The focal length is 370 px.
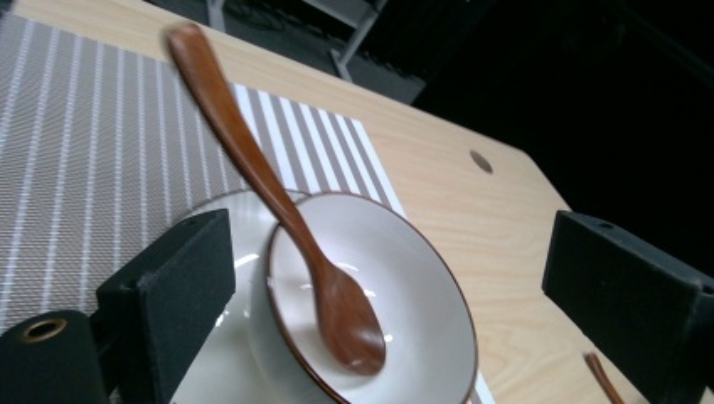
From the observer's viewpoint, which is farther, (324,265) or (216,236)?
(324,265)

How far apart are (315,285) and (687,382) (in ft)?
0.440

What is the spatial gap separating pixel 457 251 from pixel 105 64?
13.43 inches

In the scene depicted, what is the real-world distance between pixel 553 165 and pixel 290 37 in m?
1.549

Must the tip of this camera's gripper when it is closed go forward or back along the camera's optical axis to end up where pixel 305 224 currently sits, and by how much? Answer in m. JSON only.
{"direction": "forward", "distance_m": 0.048}

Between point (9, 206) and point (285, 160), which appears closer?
point (9, 206)

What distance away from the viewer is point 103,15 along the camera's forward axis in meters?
0.295

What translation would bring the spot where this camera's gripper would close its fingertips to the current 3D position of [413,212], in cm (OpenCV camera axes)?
(4.7, 0.3, 25.8)

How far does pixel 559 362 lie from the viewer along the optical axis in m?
0.354

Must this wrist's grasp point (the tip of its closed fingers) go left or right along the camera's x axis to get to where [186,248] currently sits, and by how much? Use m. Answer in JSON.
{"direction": "left", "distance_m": 0.044}

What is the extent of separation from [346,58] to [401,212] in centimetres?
201.8

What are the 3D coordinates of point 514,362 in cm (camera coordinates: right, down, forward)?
(13.6, 13.9, 31.4)

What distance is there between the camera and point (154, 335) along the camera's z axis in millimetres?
61

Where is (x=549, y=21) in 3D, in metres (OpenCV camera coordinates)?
(0.799, -0.753, 1.504)

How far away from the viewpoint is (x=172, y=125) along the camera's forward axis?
10.35 inches

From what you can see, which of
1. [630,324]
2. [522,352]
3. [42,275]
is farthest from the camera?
[522,352]

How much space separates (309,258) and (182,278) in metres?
0.096

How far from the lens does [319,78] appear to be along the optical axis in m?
0.444

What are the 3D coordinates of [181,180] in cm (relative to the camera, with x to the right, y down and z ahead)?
(-11.5, -1.4, 23.7)

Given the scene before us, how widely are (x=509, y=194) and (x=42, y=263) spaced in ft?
1.808

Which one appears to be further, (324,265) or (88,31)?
(88,31)

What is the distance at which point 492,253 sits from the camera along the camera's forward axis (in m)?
0.415

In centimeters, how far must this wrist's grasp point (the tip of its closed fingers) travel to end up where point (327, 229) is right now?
8.9

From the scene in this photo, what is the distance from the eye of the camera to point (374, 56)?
2610mm

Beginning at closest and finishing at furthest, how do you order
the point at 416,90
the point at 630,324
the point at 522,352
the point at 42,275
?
the point at 630,324 → the point at 42,275 → the point at 522,352 → the point at 416,90

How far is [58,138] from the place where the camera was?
8.21 inches

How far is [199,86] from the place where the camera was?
0.120m
